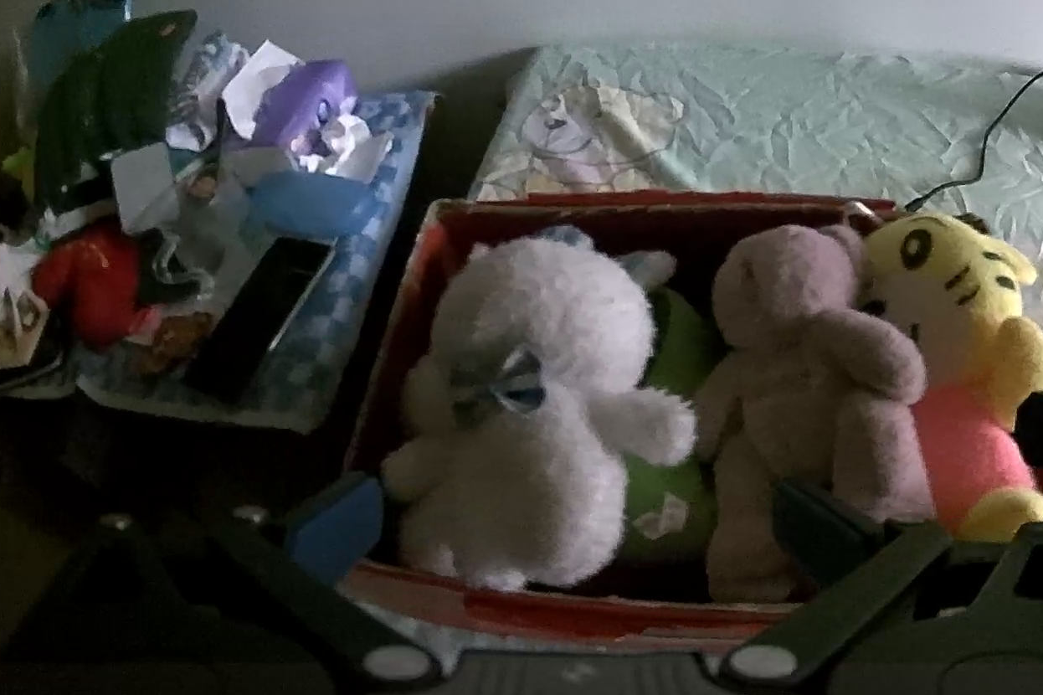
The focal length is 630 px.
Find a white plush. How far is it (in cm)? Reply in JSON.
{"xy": [519, 499], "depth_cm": 18.2}
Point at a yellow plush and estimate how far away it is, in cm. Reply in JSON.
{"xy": [947, 284], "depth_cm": 22.2}
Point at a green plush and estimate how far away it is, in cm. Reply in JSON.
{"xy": [691, 348], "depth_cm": 25.7}
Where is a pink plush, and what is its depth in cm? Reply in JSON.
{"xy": [812, 393], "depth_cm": 21.8}
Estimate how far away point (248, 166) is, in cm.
54.5
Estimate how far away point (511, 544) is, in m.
0.18
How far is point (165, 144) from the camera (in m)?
0.49
